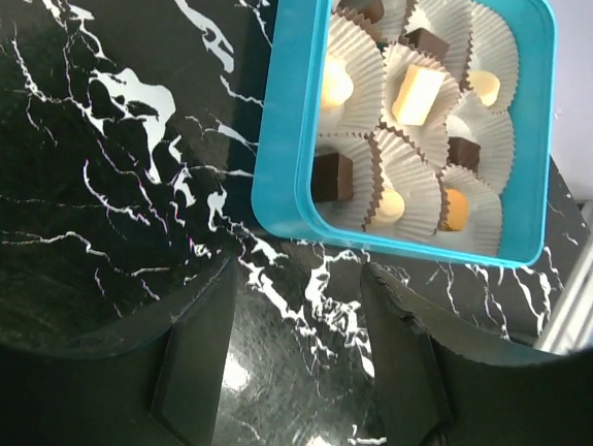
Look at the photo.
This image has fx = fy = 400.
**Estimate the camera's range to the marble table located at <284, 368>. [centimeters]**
23.2 cm

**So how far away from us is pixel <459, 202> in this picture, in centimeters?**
27.3 cm

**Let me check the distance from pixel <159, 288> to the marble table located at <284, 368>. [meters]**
0.085 m

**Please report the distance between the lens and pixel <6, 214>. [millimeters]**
172 mm

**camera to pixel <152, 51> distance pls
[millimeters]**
202 mm

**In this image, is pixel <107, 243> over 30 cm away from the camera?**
no

